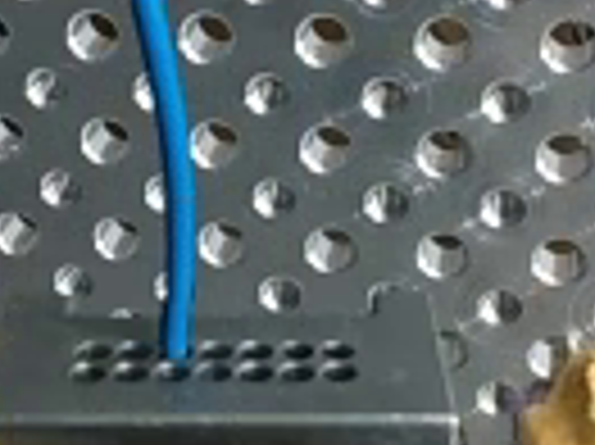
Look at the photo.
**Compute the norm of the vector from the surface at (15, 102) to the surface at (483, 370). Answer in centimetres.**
9.8

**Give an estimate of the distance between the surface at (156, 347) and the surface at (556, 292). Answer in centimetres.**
13.5

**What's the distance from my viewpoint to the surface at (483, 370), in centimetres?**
25.3

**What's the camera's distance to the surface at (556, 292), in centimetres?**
24.2

